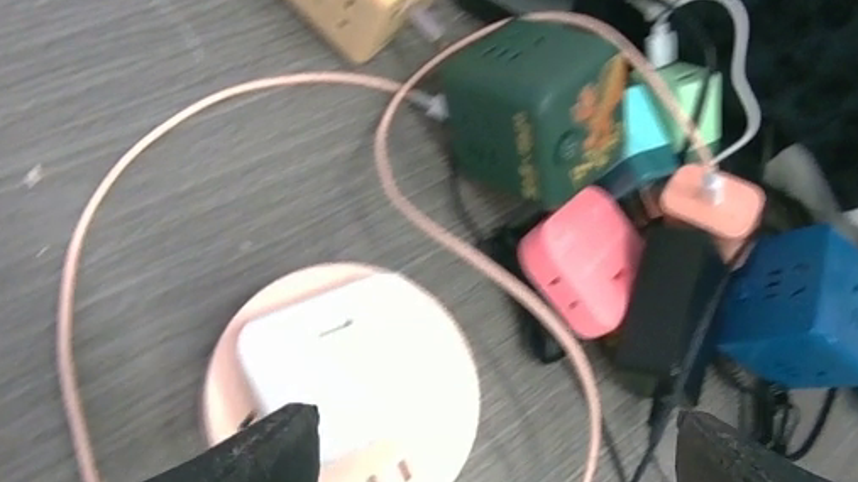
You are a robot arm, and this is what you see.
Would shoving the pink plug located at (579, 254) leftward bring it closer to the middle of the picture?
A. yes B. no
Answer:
A
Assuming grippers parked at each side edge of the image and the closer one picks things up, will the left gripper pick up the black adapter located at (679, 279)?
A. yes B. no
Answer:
B
